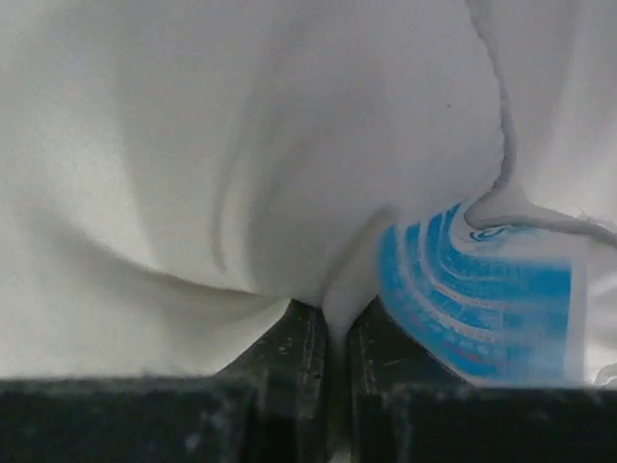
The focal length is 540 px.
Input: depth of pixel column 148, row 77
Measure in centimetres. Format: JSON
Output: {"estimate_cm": 14.9}
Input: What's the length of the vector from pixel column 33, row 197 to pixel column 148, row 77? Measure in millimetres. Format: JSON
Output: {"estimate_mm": 50}
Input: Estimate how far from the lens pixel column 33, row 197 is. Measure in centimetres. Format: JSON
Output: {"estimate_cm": 16.1}
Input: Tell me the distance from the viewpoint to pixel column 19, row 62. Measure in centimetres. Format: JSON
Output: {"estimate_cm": 14.8}
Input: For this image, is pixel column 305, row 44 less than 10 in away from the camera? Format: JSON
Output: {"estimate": true}
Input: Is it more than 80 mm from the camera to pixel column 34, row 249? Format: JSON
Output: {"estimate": true}
